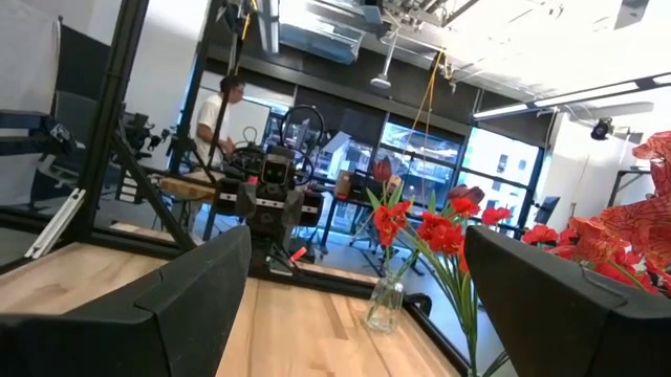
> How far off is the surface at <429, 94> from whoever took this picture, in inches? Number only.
194.5
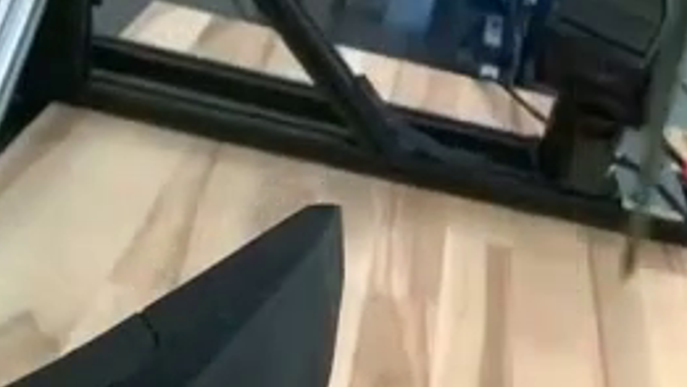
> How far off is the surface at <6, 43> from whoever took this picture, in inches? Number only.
21.2
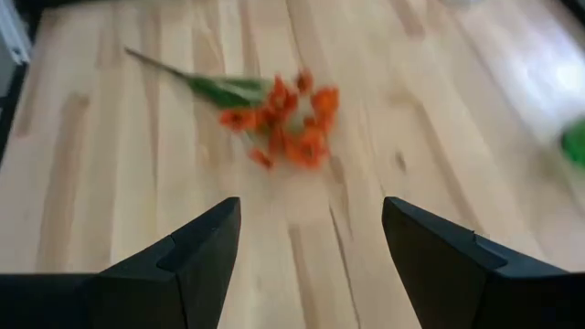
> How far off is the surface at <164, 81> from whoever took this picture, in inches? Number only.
14.9
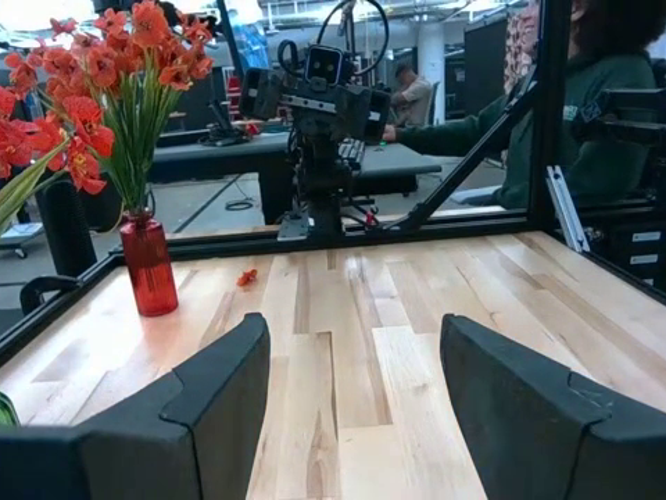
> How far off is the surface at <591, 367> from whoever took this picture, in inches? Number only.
15.8
